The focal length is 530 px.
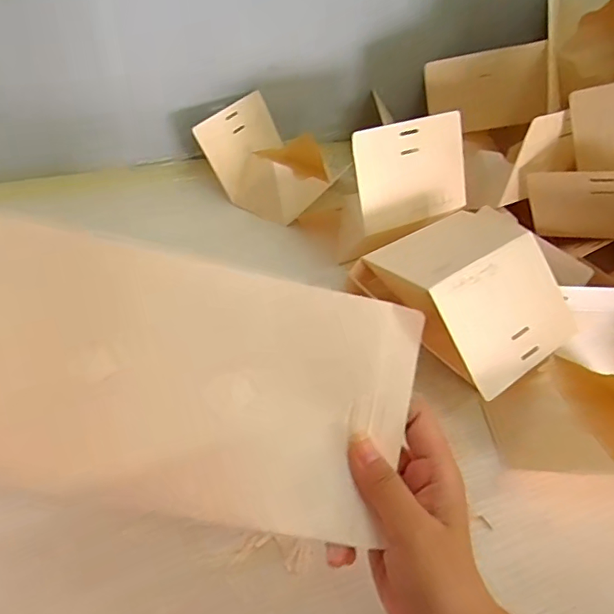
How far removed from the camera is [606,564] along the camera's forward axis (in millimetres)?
355

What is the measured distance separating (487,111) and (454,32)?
0.640 ft

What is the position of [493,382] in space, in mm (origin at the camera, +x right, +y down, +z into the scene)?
(137, 55, 390)

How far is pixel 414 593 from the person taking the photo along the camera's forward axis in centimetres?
25.0

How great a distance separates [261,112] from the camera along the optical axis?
2.177 feet

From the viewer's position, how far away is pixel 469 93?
0.594 meters

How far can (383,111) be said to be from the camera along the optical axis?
719 mm

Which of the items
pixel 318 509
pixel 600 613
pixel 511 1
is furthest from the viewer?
pixel 511 1

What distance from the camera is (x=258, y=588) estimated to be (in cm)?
32.8

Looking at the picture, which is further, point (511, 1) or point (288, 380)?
point (511, 1)

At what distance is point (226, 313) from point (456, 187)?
1.126 ft

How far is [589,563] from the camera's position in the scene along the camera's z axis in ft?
1.168

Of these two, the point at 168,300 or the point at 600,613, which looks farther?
the point at 600,613

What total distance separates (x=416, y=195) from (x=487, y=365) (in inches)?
7.91

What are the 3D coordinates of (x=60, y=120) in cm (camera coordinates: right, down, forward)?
(-29.3, -22.2, 63.2)

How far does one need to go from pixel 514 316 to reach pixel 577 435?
97 millimetres

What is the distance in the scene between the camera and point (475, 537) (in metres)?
0.370

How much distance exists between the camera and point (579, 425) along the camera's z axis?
38.9 cm

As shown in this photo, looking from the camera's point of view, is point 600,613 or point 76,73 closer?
point 600,613

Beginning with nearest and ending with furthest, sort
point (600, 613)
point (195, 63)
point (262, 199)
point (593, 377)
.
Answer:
point (600, 613), point (593, 377), point (262, 199), point (195, 63)

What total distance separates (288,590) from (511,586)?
0.487ft

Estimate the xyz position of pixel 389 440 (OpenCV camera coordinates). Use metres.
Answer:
(0.044, 0.072, 0.285)

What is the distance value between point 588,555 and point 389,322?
22.4cm
